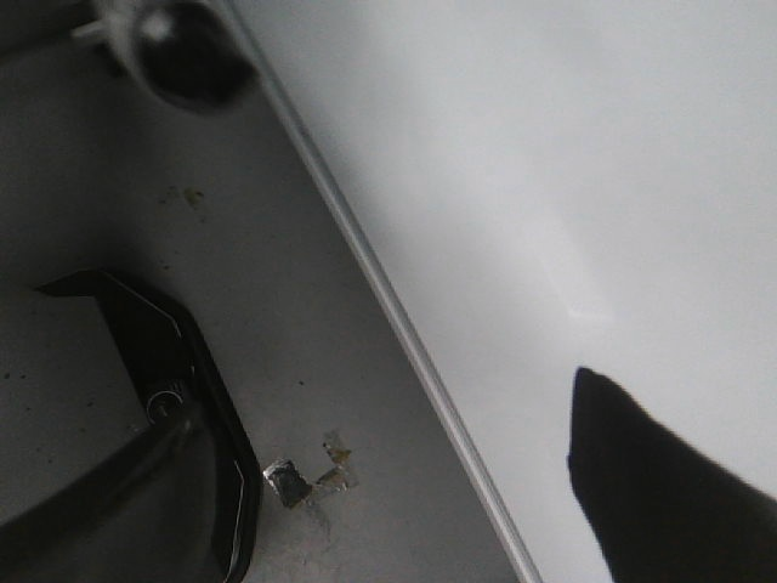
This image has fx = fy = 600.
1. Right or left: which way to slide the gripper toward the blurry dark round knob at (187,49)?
Left.
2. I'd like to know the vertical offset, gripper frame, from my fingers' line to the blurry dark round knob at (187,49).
Up 0.071 metres.
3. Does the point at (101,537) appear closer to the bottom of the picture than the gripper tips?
Yes.
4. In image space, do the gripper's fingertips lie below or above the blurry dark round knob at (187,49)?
Below.
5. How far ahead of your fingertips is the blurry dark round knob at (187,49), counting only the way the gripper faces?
0.009 metres.
